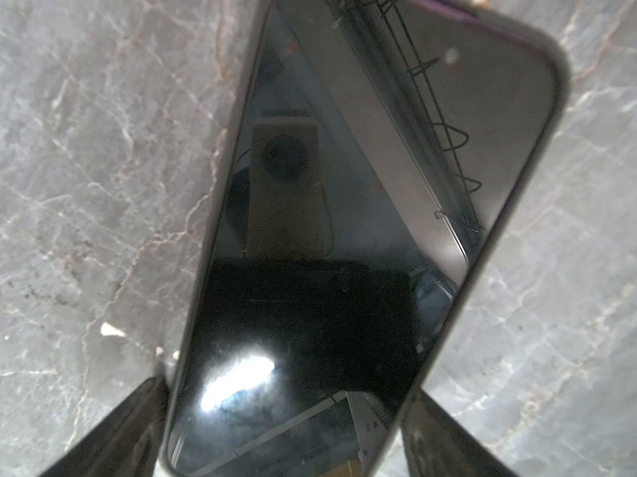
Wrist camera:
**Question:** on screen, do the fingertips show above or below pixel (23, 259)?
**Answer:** In the frame, the fingertips are below pixel (23, 259).

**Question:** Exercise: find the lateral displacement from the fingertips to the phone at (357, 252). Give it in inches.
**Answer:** 0.9in right, roughly.

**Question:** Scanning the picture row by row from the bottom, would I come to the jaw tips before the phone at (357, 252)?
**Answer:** Yes.

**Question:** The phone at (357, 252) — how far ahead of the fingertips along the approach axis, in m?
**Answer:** 0.011m in the pointing direction.

